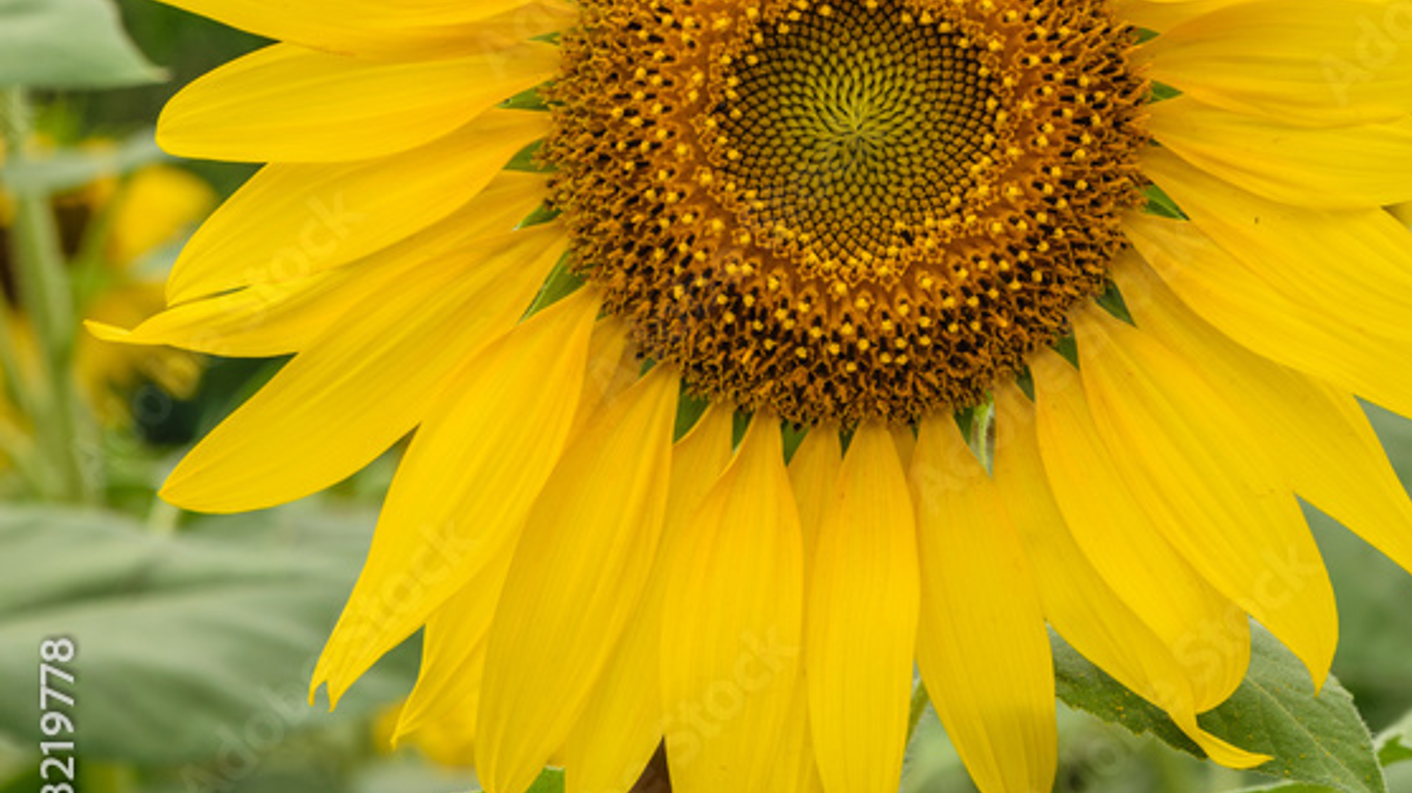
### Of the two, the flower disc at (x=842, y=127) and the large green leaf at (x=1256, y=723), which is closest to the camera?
the large green leaf

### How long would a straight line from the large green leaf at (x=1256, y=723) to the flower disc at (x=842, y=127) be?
14.8 centimetres

